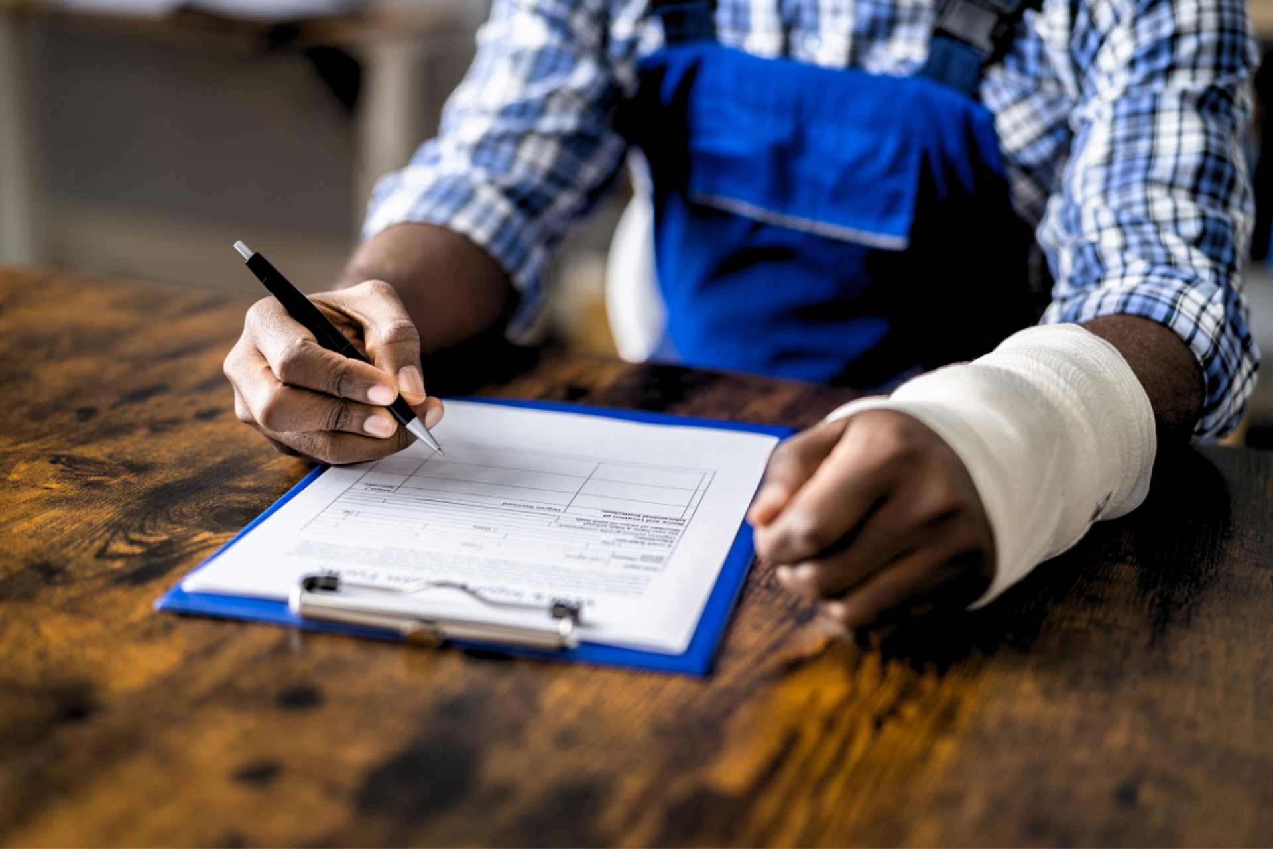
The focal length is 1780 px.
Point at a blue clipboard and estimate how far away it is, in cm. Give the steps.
Pixel: (582, 652)
Endpoints: (159, 601), (750, 555)
Apparent span = √((750 - 159)² + (601 - 555)²) = 593 px
Physical span ≈ 22.1 cm
Distance = focal length · physical span / apparent span = 1780 · 22.1 / 593 = 66.3 cm
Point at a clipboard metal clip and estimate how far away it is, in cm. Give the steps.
Pixel: (428, 625)
Endpoints: (290, 597), (578, 635)
Apparent span = √((578 - 290)² + (635 - 597)²) = 290 px
Physical span ≈ 10.6 cm
Distance = focal length · physical span / apparent span = 1780 · 10.6 / 290 = 65.1 cm
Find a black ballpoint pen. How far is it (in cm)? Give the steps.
Pixel: (326, 333)
Endpoints: (237, 242), (441, 454)
Apparent span = √((441 - 237)² + (454 - 242)²) = 294 px
Physical span ≈ 13.3 cm
Distance = focal length · physical span / apparent span = 1780 · 13.3 / 294 = 80.5 cm
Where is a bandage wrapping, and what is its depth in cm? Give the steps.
Pixel: (1039, 440)
Endpoints: (929, 373), (1141, 501)
Apparent span = √((1141 - 929)² + (501 - 373)²) = 248 px
Physical span ≈ 9.6 cm
Distance = focal length · physical span / apparent span = 1780 · 9.6 / 248 = 68.9 cm
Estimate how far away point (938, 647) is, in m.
0.67
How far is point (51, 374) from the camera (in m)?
0.92
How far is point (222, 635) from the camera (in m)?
0.65
